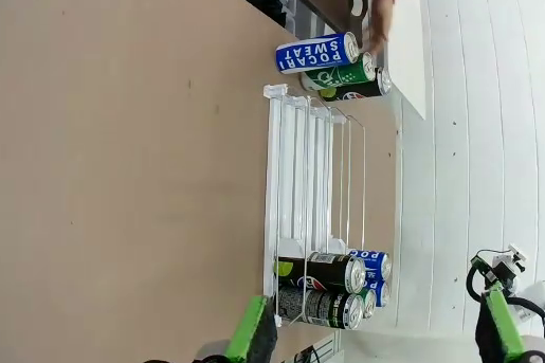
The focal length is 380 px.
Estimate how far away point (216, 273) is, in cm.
50.1
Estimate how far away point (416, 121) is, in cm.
212.2
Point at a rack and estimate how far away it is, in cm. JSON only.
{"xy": [303, 124], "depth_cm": 69.5}
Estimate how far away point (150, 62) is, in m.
0.396
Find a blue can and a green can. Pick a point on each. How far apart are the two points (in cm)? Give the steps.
Blue can: at (378, 262), depth ≈ 68.3 cm
Green can: at (357, 72), depth ≈ 63.1 cm
Offset in the image plane ≈ 33.6 cm
Depth offset = 68.3 - 63.1 = 5.2 cm
Distance = √(offset in the image plane² + depth offset²) = √(33.6² + 5.2²) = 34.0 cm
